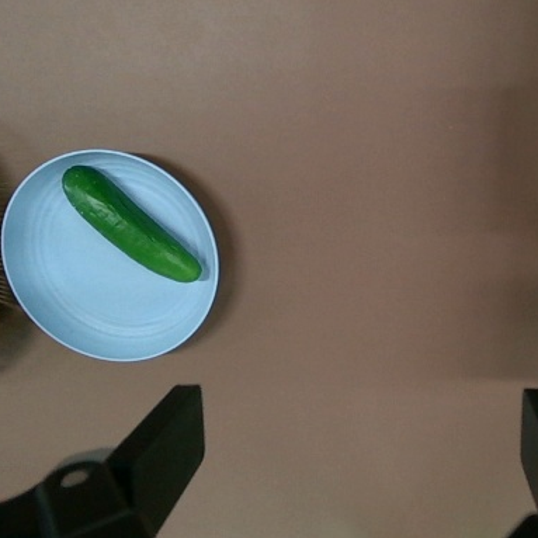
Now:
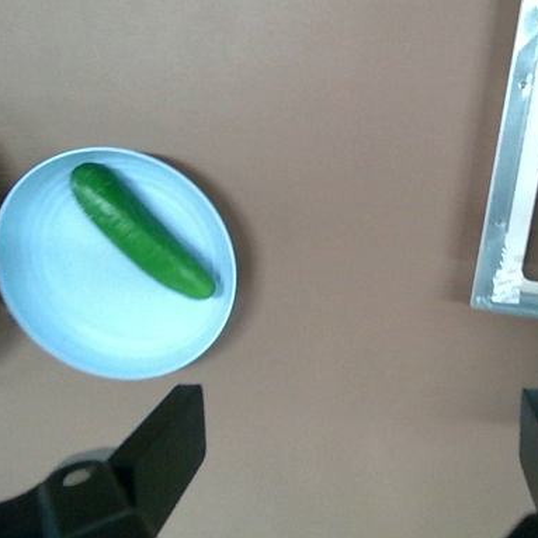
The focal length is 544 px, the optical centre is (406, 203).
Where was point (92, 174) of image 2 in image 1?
[80, 175]
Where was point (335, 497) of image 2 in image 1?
[334, 463]
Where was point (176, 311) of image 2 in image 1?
[169, 296]
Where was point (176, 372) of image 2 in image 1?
[173, 351]
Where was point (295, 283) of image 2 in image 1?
[275, 260]
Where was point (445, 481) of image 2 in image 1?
[436, 439]
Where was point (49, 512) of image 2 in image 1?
on the gripper
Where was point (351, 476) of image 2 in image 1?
[347, 442]
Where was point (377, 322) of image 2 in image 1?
[354, 291]
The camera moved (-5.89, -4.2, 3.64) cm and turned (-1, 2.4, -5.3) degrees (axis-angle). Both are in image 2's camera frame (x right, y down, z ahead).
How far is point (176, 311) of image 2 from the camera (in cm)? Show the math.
Same point in image 1: (169, 296)
Lens distortion: small
With the camera's turn undone = (169, 296) rotated by (1, -2.4, 5.3) degrees = (135, 264)
Shift in y = 264 - 311 = -47 px
Pixels from centre = 264 - 203 = 61 px
Depth = (focal length · move down - pixels from centre · move ahead) / shift = (544 · (-4.2) - 61 · 3.64) / (-47) = (-2284.8 - 222.04) / (-47) = -2506.84 / (-47) = 53.3 cm
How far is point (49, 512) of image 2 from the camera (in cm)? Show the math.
Same point in image 1: it moves with the camera, so can't triangulate
Estimated depth ≈ 8.5 cm
